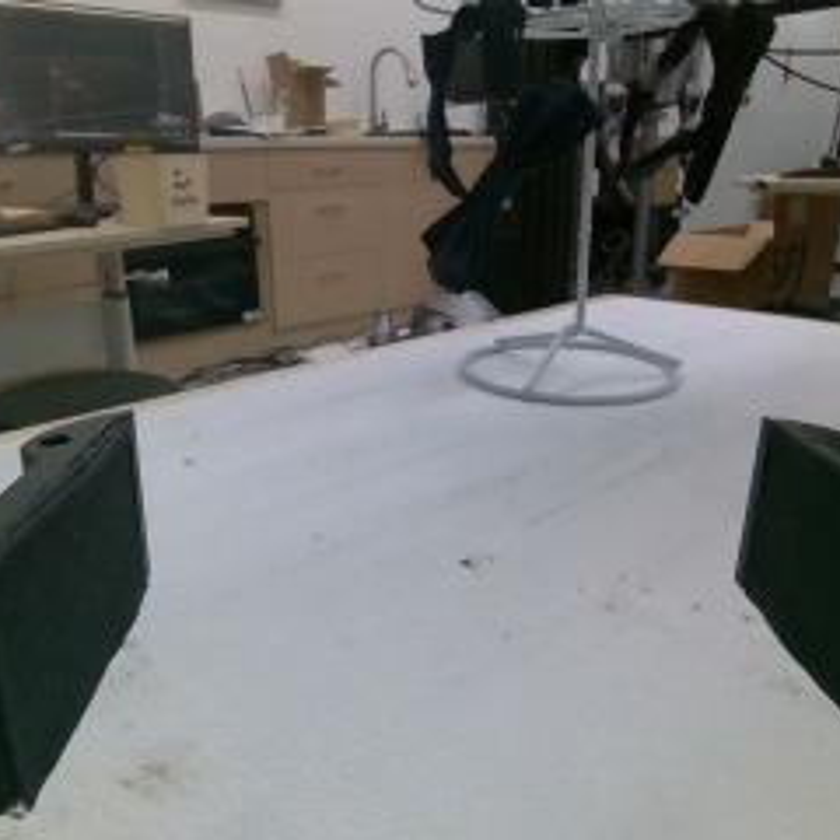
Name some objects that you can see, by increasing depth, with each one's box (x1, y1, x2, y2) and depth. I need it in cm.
- cardboard box: [116, 154, 210, 228], 155.7 cm
- wooden drawer cabinet: [270, 150, 385, 189], 286.7 cm
- wooden drawer cabinet: [270, 189, 385, 259], 296.4 cm
- cardboard box: [266, 52, 340, 130], 298.5 cm
- wooden drawer cabinet: [273, 252, 382, 329], 316.8 cm

